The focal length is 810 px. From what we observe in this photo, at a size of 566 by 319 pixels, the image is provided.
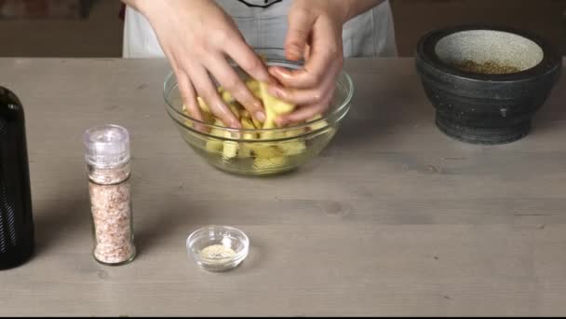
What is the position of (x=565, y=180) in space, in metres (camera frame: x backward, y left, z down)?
(-1.11, -0.38, 0.03)

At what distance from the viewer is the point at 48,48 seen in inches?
125

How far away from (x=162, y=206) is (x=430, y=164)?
380 mm

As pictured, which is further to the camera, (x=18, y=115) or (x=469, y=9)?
(x=469, y=9)

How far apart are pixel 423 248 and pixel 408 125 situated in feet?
1.07

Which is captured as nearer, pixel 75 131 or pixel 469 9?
pixel 75 131

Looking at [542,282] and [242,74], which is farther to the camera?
[242,74]

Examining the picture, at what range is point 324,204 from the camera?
105 cm

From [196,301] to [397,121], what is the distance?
51 cm

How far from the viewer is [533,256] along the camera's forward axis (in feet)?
3.13

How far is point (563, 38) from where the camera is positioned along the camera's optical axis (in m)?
3.30

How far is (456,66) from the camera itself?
126cm

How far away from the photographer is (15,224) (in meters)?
0.89

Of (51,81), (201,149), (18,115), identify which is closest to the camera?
(18,115)

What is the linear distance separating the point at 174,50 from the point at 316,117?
21cm

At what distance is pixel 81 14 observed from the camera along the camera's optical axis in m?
3.48

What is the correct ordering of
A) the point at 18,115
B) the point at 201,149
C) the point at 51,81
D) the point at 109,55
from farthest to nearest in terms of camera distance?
the point at 109,55 > the point at 51,81 > the point at 201,149 > the point at 18,115

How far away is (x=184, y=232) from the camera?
989 millimetres

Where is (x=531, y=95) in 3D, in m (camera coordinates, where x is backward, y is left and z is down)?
(-1.14, -0.35, -0.09)

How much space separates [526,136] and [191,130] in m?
0.51

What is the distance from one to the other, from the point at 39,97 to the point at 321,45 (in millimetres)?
489

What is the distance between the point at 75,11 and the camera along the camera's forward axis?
137 inches

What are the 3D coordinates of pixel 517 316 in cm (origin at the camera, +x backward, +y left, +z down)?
(-86, -25, 17)
